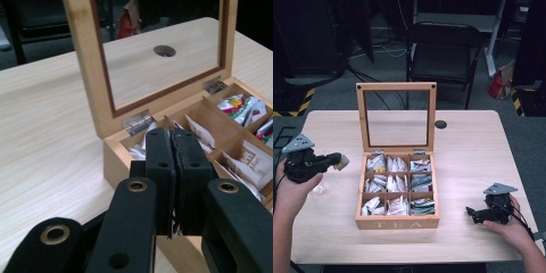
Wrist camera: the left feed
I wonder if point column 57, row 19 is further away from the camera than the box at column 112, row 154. Yes.
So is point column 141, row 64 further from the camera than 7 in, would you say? Yes.
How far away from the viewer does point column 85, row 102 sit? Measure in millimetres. About 411 mm.
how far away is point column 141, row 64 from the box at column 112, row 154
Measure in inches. About 4.1 in.
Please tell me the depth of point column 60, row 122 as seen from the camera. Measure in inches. About 14.9 in.
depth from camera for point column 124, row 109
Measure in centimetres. About 27.4 cm.
